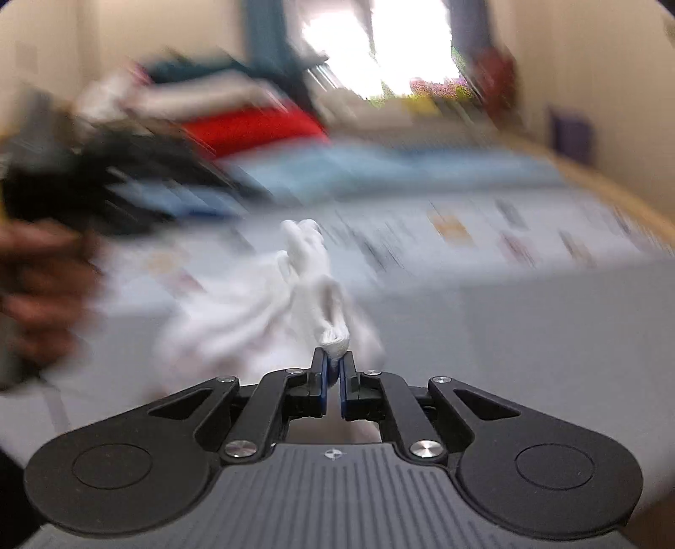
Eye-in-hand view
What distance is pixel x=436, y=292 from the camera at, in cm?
44.1 cm
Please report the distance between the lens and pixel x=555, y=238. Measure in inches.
21.0 in
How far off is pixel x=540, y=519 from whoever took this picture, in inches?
1.3 in
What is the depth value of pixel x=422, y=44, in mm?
1738 mm
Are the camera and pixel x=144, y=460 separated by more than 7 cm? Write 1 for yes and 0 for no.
0
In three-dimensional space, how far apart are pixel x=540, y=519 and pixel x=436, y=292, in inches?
16.7 in
